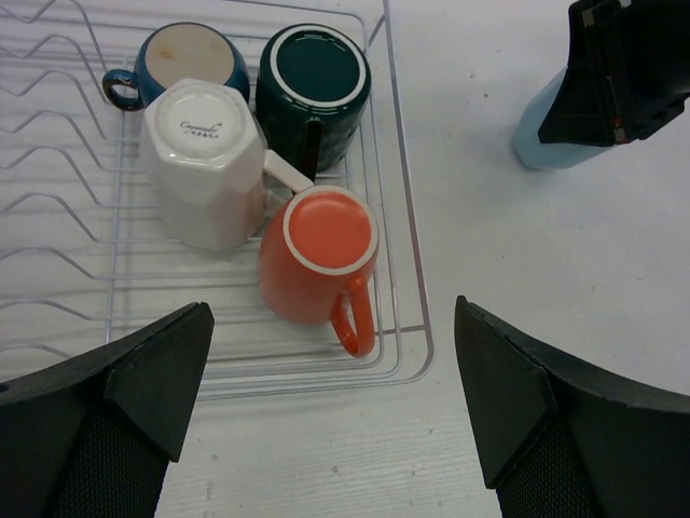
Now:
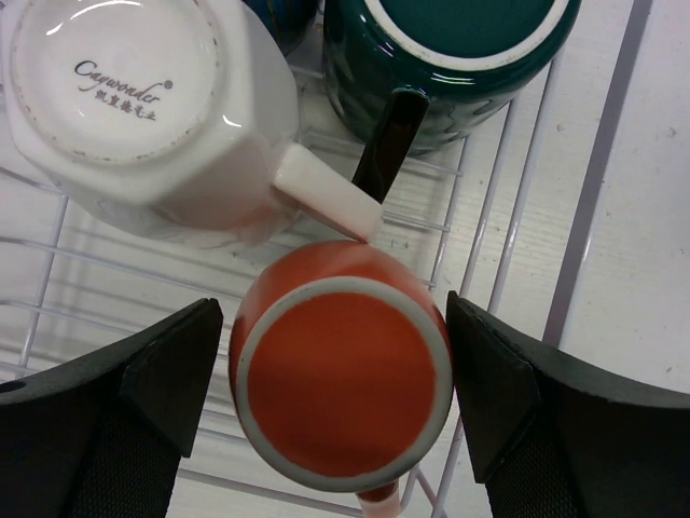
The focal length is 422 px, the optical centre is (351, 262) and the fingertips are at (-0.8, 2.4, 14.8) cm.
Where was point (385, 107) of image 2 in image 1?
[302, 137]
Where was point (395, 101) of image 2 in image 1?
[308, 128]
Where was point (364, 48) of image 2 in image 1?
[286, 107]
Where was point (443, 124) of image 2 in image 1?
[332, 139]
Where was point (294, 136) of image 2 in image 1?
[267, 148]
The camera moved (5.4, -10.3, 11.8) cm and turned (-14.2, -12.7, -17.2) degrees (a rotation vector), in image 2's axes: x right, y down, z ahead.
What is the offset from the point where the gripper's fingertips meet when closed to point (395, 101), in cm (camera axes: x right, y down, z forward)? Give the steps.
Same point in image 1: (308, 128)
Lens distortion: small
Corrected for the turn = (308, 128) rotated by (14.2, 12.7, 17.2) degrees = (466, 6)
Shift in y = 6 - 101 = -95 px
Pixels from centre = 6 - 262 = -256 px
Depth = (focal length · move down - pixels from centre · move ahead) / shift = (422 · (-10.3) - (-256) · 11.8) / (-95) = (-4346.6 - (-3020.8)) / (-95) = -1325.8 / (-95) = 14.0 cm
Right of the camera = (x - centre x) · depth / focal length = (395 - 351) · 14.0 / 422 = 1.5 cm
Down from the camera = (y - centre y) · depth / focal length = (101 - 262) · 14.0 / 422 = -5.3 cm
From the fingertips = (right, down, depth) - fingertips = (1.5, -5.3, 14.0) - (-0.8, 2.4, 14.8) = (2.3, -7.7, -0.8) cm
Between the fingers? no
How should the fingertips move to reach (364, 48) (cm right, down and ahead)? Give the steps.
Same point in image 1: (286, 107)
Lens distortion: small
Corrected for the turn = (286, 107) rotated by (14.2, 12.7, 17.2) degrees = (450, -26)
Shift in x = 450 - 364 = 86 px
Pixels from centre = 450 - 351 = 99 px
Depth = (focal length · move right - pixels from centre · move ahead) / shift = (422 · 5.4 - 99 · 11.8) / 86 = (2278.8 - 1168.2) / 86 = 1110.6 / 86 = 12.9 cm
Right of the camera = (x - centre x) · depth / focal length = (364 - 351) · 12.9 / 422 = 0.4 cm
Down from the camera = (y - centre y) · depth / focal length = (48 - 262) · 12.9 / 422 = -6.5 cm
From the fingertips = (right, down, depth) - fingertips = (0.4, -6.5, 12.9) - (-0.8, 2.4, 14.8) = (1.2, -8.9, -1.9) cm
Between the fingers? no
